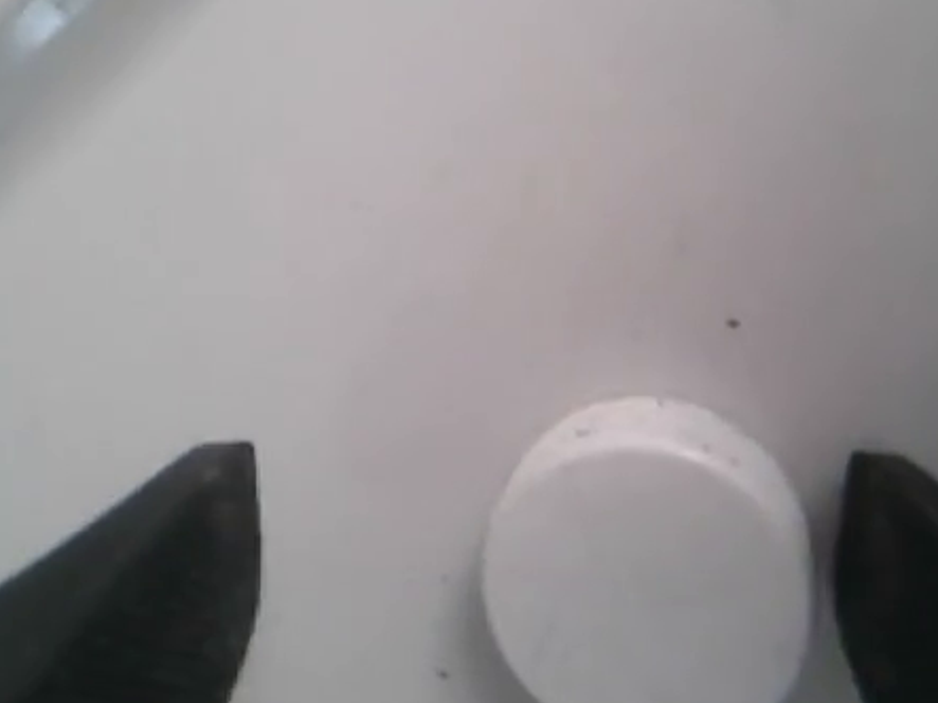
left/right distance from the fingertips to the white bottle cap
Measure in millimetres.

right by 10 millimetres

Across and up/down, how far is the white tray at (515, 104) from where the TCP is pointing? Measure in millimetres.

left by 6 millimetres, up by 42 millimetres

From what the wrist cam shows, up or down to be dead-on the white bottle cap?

down

